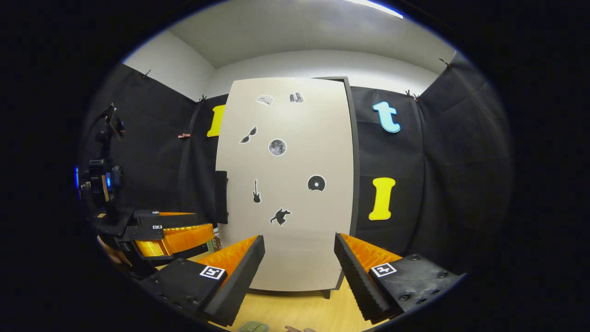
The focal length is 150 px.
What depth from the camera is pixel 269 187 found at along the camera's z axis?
0.398 m

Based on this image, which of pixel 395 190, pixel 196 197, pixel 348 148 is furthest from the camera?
pixel 196 197

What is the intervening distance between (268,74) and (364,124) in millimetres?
1110

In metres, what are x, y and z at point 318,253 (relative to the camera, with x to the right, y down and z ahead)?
(0.066, 0.281, 0.367)

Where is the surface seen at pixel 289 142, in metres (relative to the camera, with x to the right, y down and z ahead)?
(-0.017, -0.087, 0.404)

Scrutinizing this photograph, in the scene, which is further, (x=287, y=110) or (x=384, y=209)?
(x=384, y=209)

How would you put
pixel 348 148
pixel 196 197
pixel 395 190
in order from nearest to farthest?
pixel 348 148 < pixel 395 190 < pixel 196 197

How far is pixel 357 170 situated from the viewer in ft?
1.211

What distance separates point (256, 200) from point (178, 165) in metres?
1.148

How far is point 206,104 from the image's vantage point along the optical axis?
1139mm

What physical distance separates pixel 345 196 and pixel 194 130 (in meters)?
1.419

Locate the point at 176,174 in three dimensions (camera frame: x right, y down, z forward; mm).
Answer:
(-1062, 53, 1002)

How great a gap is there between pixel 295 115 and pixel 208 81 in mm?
2054

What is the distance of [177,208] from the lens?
0.948 m

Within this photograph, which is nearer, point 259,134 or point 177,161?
point 259,134

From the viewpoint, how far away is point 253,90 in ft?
1.379

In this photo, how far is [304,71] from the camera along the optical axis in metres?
1.099

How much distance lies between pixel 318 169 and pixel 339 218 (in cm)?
16.2

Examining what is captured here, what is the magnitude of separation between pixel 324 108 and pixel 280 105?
0.134 m

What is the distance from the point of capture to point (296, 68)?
1131 mm

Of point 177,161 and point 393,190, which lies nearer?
point 393,190

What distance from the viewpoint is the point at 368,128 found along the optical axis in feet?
2.830

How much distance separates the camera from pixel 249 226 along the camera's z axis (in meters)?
0.393
